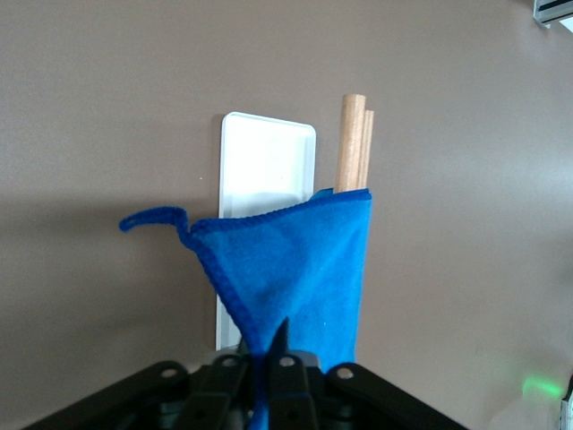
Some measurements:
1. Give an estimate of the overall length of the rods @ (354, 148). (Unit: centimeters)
6.5 cm.
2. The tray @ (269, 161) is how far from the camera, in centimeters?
35.1 cm.
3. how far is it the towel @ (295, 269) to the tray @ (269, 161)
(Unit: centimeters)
19.7 cm.
